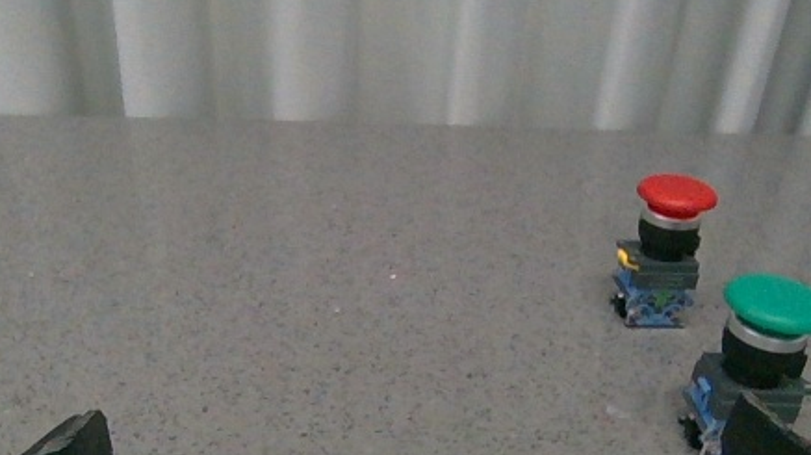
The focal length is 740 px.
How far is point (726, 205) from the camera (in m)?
0.541
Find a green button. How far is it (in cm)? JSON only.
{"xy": [778, 307], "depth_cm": 27.7}
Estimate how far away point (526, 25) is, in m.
0.664
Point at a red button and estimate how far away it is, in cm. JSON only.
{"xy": [672, 195], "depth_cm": 36.3}
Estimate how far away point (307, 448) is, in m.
0.316
